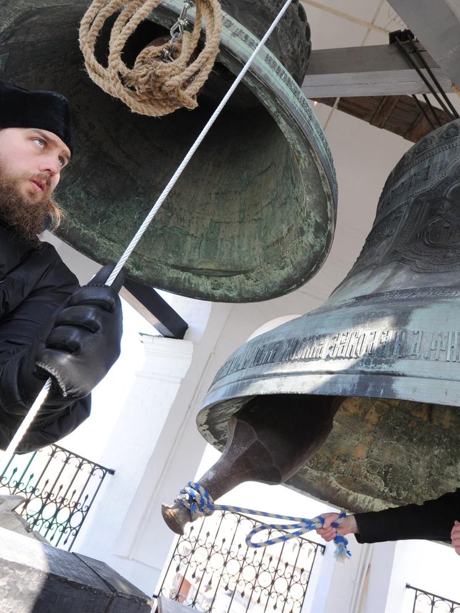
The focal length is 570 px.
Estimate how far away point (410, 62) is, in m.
2.043
